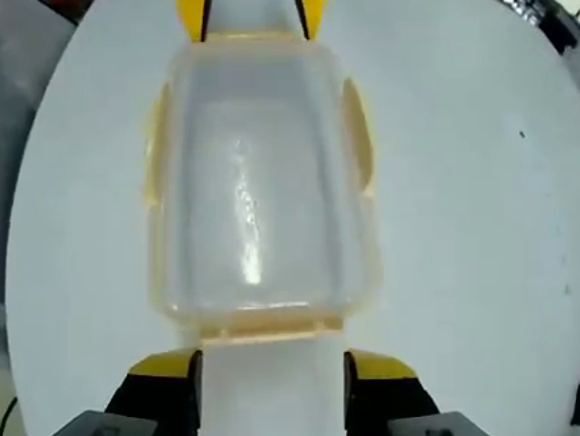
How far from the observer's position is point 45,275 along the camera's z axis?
0.17 meters

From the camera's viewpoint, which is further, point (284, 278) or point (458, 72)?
point (458, 72)

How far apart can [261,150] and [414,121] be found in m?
0.15

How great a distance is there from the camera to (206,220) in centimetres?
19.6

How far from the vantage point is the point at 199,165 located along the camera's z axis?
207mm

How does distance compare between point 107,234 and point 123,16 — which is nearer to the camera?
point 107,234

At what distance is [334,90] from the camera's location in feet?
0.80

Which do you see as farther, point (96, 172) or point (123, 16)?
point (123, 16)

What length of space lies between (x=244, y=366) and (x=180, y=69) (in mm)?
260

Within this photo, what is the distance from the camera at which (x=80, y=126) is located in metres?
0.21

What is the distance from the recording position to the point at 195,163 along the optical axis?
0.21 metres

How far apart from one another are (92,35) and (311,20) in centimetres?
29.7

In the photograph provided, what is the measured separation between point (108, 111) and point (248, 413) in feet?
0.91

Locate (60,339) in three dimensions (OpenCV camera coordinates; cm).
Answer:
(-17.6, 9.3, 15.4)

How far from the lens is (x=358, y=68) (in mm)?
259

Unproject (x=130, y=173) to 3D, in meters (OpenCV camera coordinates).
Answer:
(-0.125, -0.036, 0.199)

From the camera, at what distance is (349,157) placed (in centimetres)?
22.5

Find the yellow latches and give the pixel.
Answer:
[360, 138]
